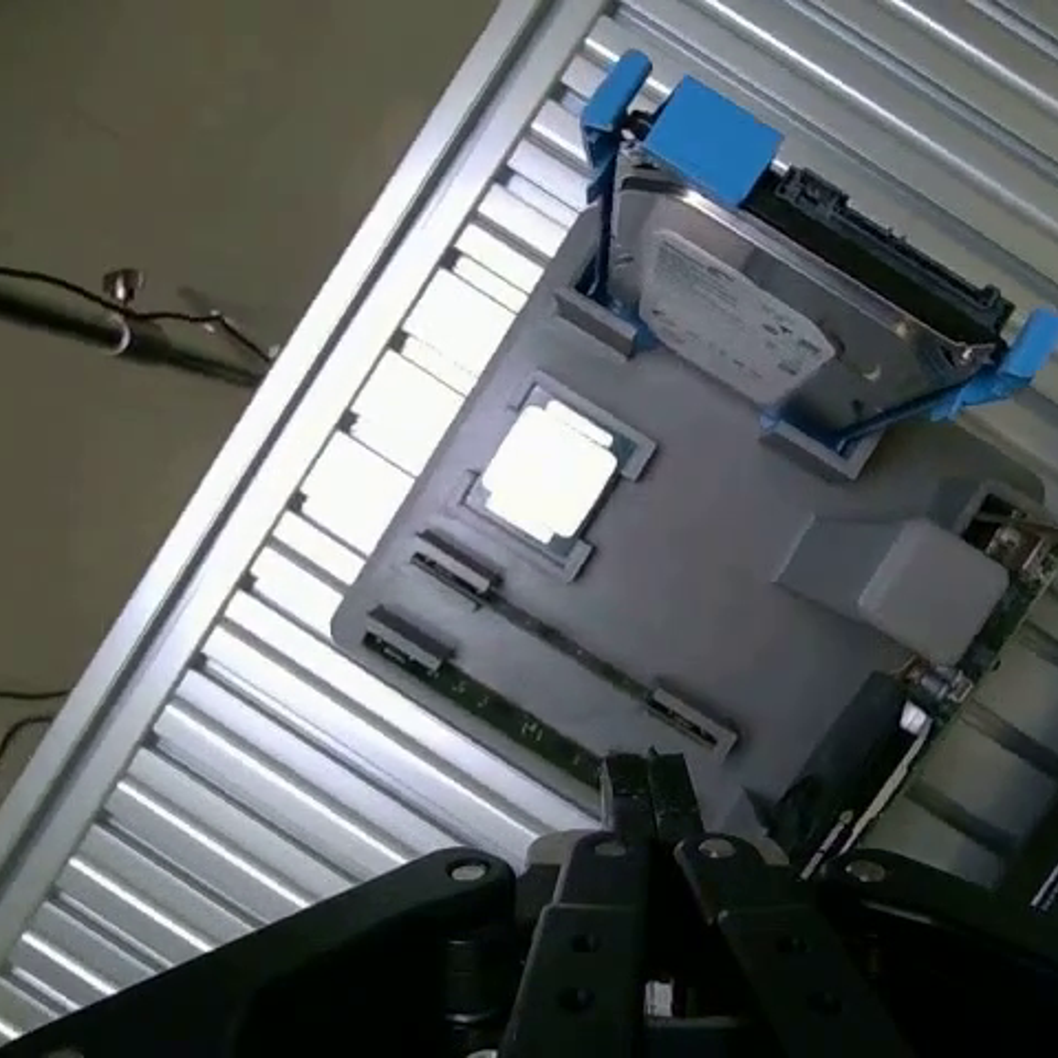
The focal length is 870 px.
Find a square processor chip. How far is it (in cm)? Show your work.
Position in the image: (545, 474)
Edge pixels: (516, 527), (582, 418)
Apparent size = sqrt((582 - 516)^2 + (527 - 418)^2) = 127 px
Actual size ≈ 4.9 cm
Distance = focal length * actual size / apparent size = 870 * 4.9 / 127 = 33.6 cm
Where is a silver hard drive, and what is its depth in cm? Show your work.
Position in the image: (730, 298)
Edge pixels: (615, 239), (930, 396)
Apparent size = sqrt((930 - 615)^2 + (396 - 239)^2) = 352 px
Actual size ≈ 9.9 cm
Distance = focal length * actual size / apparent size = 870 * 9.9 / 352 = 24.5 cm
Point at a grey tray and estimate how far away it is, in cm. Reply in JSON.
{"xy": [752, 596], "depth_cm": 34.6}
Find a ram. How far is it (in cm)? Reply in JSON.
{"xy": [532, 708], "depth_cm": 35.0}
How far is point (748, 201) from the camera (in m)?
0.195
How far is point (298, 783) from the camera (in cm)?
36.7
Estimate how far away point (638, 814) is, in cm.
12.8
